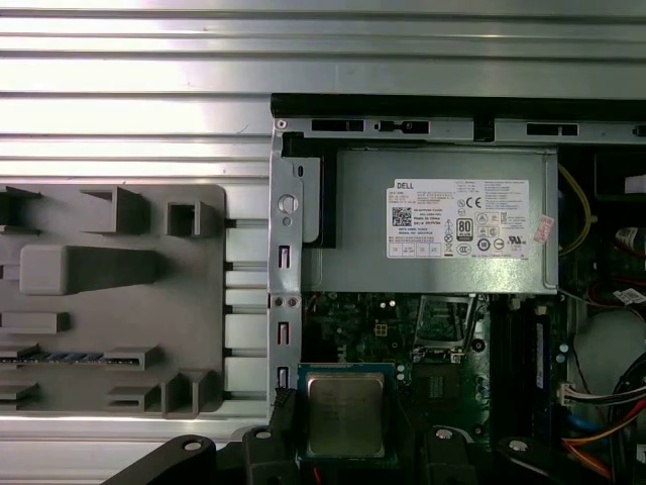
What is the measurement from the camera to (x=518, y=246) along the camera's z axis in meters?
0.214

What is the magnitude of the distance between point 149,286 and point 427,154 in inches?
10.89

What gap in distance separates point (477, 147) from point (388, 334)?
0.630 feet

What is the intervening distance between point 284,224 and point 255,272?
7.08 inches

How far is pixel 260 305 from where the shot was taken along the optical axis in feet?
1.216

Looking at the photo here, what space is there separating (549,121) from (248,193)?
0.826 feet

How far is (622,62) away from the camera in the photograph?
37.9cm

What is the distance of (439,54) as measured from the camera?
37.9 cm

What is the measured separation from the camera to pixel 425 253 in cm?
21.4

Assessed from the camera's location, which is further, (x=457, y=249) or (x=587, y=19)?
(x=587, y=19)

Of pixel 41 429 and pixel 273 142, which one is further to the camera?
pixel 41 429

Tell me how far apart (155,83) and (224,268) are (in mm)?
188

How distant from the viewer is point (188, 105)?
1.236 feet

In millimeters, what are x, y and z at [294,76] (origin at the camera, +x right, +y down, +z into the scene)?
(-28, -162, 378)

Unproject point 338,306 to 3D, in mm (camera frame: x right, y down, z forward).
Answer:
(13, 52, 354)

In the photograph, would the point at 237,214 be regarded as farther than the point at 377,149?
Yes

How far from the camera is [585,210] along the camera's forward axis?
0.285 m

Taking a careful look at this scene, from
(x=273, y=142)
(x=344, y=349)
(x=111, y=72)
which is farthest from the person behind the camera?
(x=111, y=72)

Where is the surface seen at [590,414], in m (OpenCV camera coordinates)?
(0.229, 0.143, 0.337)

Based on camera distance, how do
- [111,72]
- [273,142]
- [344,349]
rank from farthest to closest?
1. [111,72]
2. [344,349]
3. [273,142]

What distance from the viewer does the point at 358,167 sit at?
0.214 meters

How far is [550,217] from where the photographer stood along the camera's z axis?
21.4 centimetres

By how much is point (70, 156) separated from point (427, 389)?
0.395 metres
